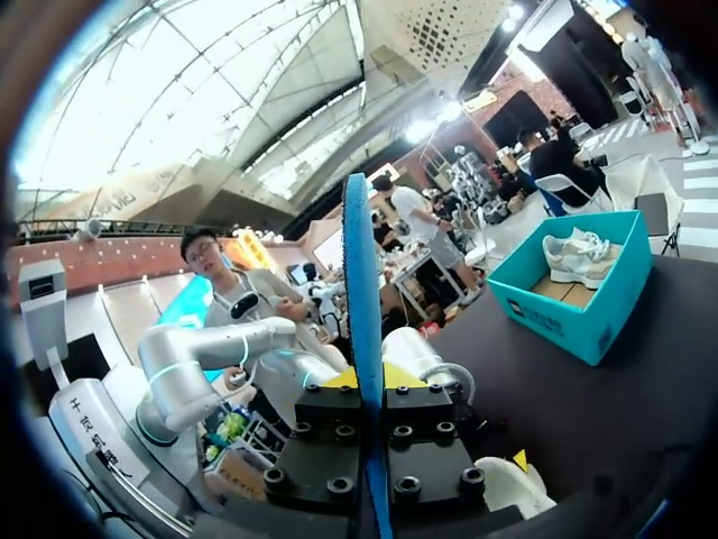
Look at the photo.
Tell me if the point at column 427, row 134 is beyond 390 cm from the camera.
yep
